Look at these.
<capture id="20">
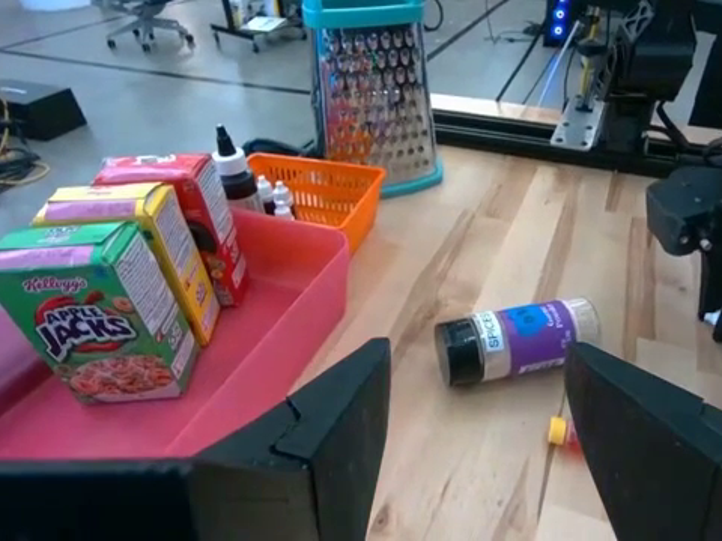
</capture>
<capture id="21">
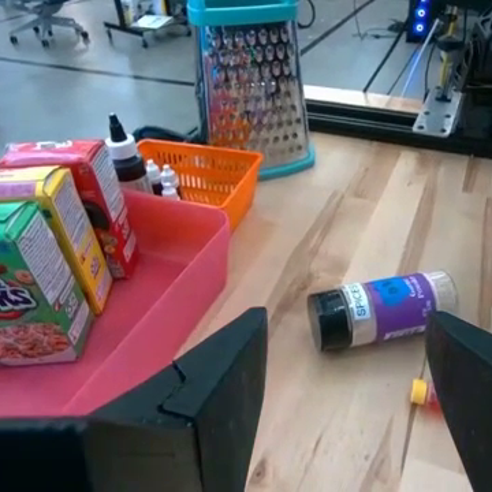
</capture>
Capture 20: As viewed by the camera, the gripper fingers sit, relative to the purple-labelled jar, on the left.
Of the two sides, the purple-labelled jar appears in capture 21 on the right.
